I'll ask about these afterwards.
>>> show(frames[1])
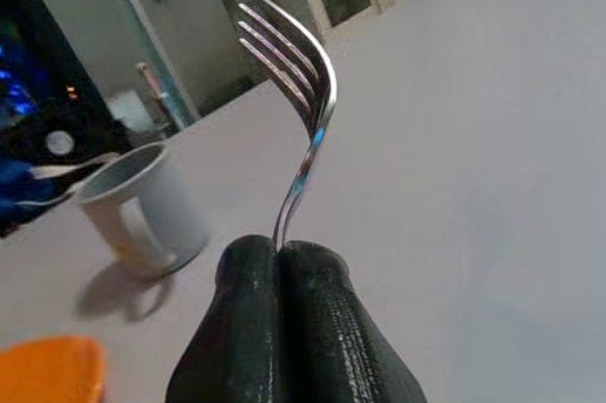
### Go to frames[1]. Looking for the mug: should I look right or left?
left

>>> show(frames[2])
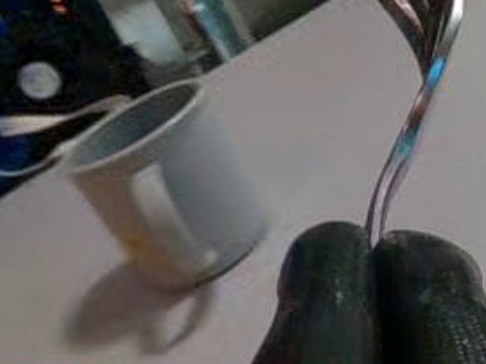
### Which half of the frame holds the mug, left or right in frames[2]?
left

